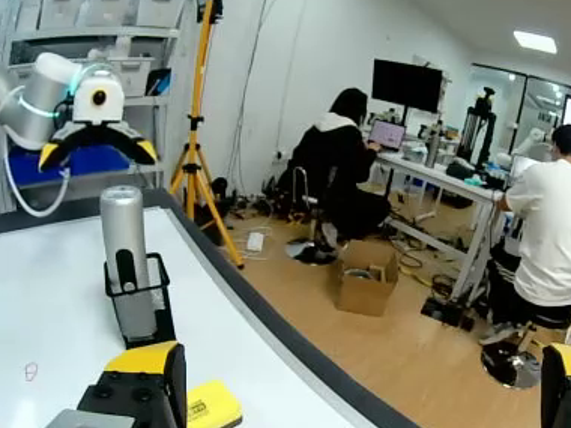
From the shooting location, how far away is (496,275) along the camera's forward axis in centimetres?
126.1

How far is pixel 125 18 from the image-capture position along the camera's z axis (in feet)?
4.93

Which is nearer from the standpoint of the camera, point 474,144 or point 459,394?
point 459,394

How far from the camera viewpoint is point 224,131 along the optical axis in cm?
268.5

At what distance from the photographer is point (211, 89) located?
2.46m

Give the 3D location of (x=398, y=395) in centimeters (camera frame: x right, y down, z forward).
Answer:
(43.9, 78.3, 112.8)

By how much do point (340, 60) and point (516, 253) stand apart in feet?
8.95

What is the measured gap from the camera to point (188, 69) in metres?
2.25

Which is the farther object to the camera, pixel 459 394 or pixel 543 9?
pixel 543 9

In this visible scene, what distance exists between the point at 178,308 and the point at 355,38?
3.51m

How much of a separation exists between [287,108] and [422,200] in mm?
1994

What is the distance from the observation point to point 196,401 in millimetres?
271

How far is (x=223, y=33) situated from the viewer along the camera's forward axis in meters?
2.32

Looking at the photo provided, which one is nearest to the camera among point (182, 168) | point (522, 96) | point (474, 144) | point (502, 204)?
point (502, 204)

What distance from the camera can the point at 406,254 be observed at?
2340 mm

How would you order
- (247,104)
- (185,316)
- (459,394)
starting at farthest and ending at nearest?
1. (247,104)
2. (459,394)
3. (185,316)

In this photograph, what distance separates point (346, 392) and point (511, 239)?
1.43 m

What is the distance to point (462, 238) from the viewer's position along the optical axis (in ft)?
8.92

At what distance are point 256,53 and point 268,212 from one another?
143.6 cm

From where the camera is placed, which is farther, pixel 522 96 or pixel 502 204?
pixel 522 96

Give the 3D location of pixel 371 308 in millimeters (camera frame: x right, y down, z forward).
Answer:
(452, 516, 1616)

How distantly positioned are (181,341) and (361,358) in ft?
3.93

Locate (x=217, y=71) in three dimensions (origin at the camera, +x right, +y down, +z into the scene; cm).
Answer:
(-62.5, -116.7, 243.5)
